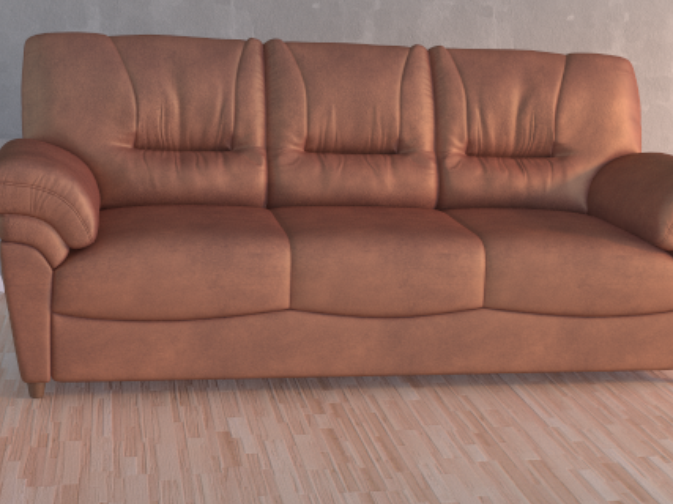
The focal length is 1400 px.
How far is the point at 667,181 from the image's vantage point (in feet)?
13.7

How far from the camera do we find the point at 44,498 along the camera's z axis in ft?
10.4

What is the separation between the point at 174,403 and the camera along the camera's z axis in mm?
3881

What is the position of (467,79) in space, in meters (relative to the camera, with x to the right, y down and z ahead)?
(0.44, -0.58, 4.67)

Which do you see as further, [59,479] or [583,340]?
[583,340]

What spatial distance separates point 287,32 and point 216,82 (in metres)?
1.08

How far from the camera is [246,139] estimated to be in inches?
178

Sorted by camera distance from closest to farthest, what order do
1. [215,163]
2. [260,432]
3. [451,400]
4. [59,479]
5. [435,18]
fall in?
[59,479] < [260,432] < [451,400] < [215,163] < [435,18]

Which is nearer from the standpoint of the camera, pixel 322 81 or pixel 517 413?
pixel 517 413

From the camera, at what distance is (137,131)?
4.48 metres

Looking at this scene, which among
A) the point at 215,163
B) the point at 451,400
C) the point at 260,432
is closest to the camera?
the point at 260,432

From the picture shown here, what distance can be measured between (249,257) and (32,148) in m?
0.71

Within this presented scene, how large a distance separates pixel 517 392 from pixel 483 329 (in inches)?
8.4

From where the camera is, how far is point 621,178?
4481mm

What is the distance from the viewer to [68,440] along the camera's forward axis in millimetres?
3559

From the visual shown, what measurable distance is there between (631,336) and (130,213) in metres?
1.54

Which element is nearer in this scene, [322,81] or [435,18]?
[322,81]

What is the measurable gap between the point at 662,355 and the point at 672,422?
382 mm

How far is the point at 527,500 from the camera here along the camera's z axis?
319cm

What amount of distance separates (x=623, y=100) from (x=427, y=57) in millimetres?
691

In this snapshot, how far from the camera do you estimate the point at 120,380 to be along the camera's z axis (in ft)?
12.8

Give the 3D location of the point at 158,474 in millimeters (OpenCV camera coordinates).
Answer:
(-412, 521, 3321)

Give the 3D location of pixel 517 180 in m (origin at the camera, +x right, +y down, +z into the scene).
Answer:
(0.60, -0.24, 4.58)
